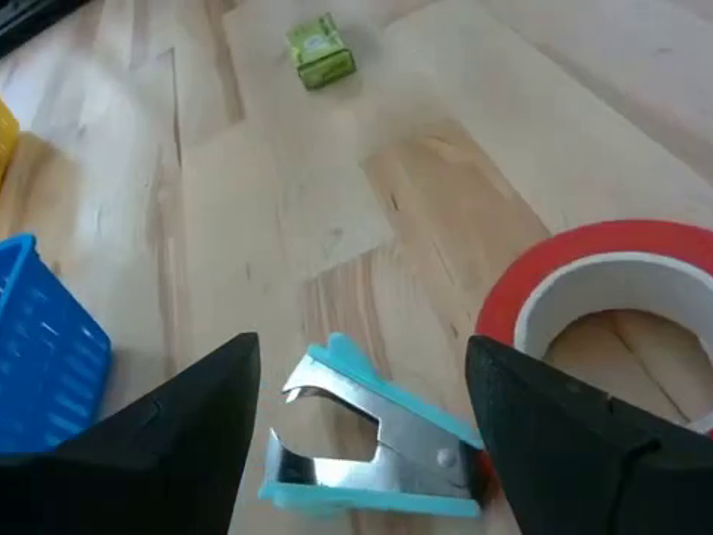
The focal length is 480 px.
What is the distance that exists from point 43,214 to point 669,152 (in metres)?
0.351

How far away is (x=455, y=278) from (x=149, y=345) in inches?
5.27

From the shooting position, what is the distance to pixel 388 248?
190 millimetres

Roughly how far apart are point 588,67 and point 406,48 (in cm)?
9.9

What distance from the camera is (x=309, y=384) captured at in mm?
140

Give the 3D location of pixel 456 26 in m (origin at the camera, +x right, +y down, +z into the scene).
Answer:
(0.052, -0.127, 0.257)

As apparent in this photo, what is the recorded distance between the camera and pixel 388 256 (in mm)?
188

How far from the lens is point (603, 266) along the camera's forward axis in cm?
13.1

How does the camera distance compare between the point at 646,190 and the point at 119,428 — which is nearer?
the point at 119,428

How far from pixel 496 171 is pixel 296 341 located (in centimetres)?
10.2

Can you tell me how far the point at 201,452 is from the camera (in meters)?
0.069

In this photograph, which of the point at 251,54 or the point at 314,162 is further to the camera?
the point at 251,54

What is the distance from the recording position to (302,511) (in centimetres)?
14.5

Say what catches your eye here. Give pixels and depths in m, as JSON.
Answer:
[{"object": "red tape roll", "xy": [627, 321], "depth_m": 0.144}, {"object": "teal stapler remover", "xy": [421, 455], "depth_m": 0.128}]

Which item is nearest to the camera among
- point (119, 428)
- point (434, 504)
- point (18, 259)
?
point (119, 428)

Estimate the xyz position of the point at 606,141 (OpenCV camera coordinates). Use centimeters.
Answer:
(9.1, -4.6, 18.2)

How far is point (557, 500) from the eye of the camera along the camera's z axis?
0.075 m

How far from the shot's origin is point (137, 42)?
438 mm
